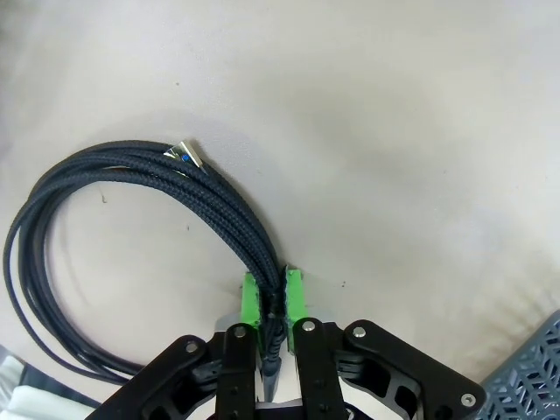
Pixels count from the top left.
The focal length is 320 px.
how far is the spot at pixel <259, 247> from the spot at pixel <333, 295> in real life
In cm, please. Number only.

5.4

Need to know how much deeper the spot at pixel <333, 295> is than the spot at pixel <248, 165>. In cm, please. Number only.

3.3

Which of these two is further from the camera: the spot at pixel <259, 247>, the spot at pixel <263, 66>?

spot at pixel <259, 247>

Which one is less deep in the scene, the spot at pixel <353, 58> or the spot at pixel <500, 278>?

spot at pixel <353, 58>

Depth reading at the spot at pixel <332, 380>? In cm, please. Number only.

8.1

